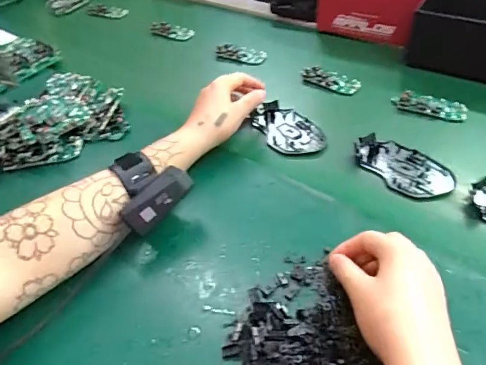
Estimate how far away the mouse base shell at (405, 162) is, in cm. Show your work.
Edge pixels: (354, 142), (452, 191)
Actual size ≈ 13.1 cm
Size in pixels = √((452 − 354)² + (191 − 142)²) = 110 px
Focal length ≈ 390 px
Depth = focal length × actual size / size in pixels = 390 × 13.1 / 110 = 46.4 cm
